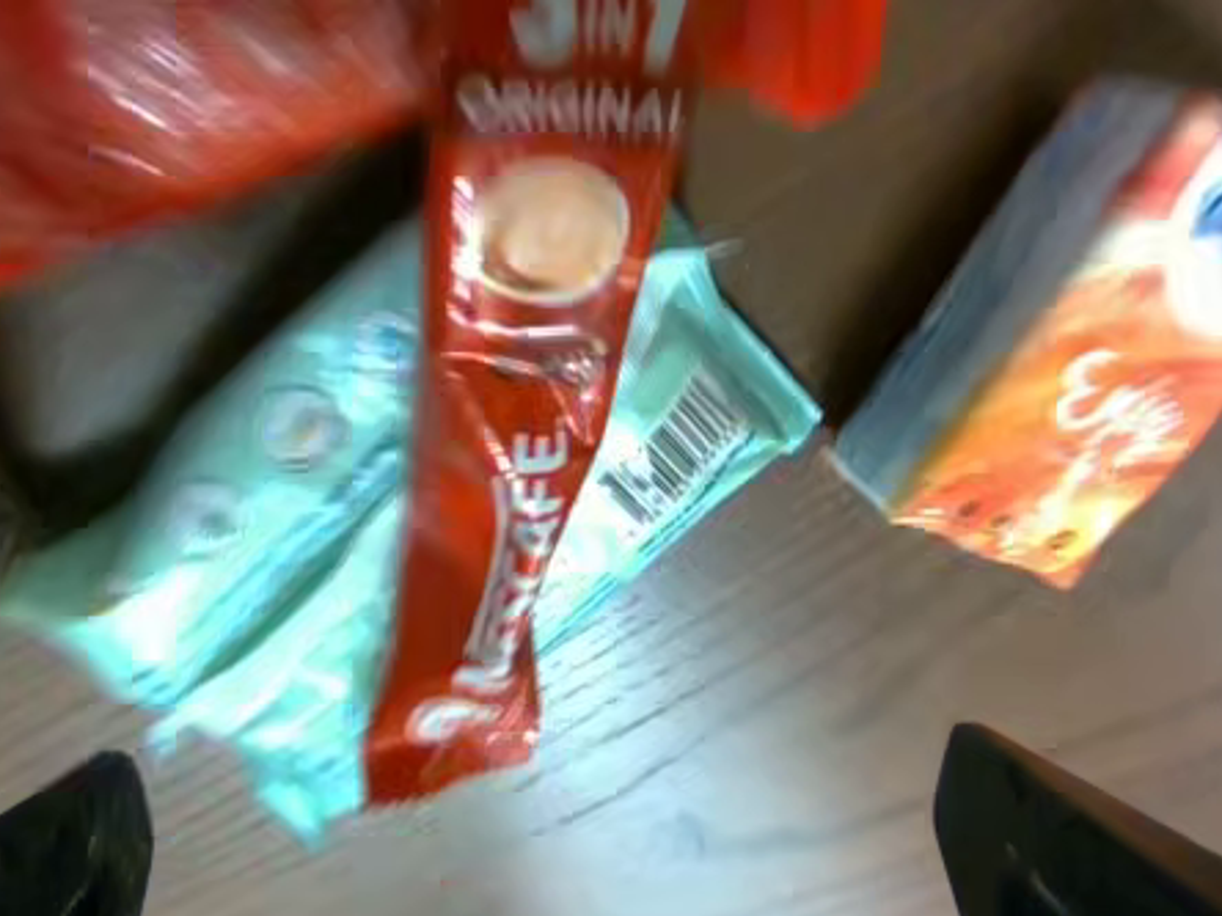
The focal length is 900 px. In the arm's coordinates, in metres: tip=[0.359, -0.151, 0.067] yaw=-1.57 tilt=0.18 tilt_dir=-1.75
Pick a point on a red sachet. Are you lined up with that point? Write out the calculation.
Red sachet: at (562, 105)
Spot straight below the gripper: (469, 597)
Error right in the picture ≈ 0.011 m
Error up in the picture ≈ 0.068 m
Picture right, in the arm's axes = (cos(yaw), sin(yaw)) = (cos(-1.57), sin(-1.57)) = (0.001, -1.000)
Picture up, in the arm's axes = (-sin(yaw), cos(yaw)) = (1.000, 0.001)
Move = error right × picture right + error up × picture up = 0.011 × (0.001, -1.000) + 0.068 × (1.000, 0.001) = (0.068, -0.011) m
New position = tip + move = (0.359, -0.151) + (0.068, -0.011) = (0.427, -0.162) m
Length of the move = √(0.068² + (-0.011)²) = 0.069 m
Lined up (within 0.02 m)? 0.069 ≥ 0.02, so no
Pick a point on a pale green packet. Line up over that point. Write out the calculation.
Pale green packet: at (714, 411)
Spot straight below the gripper: (469, 597)
Error right in the picture ≈ 0.043 m
Error up in the picture ≈ 0.020 m
Picture right, in the arm's axes = (cos(yaw), sin(yaw)) = (cos(-1.57), sin(-1.57)) = (0.001, -1.000)
Picture up, in the arm's axes = (-sin(yaw), cos(yaw)) = (1.000, 0.001)
Move = error right × picture right + error up × picture up = 0.043 × (0.001, -1.000) + 0.020 × (1.000, 0.001) = (0.020, -0.043) m
New position = tip + move = (0.359, -0.151) + (0.020, -0.043) = (0.379, -0.194) m
Length of the move = √(0.020² + (-0.043)²) = 0.047 m
Already lined up (within 0.02 m)? 0.047 ≥ 0.02, so no
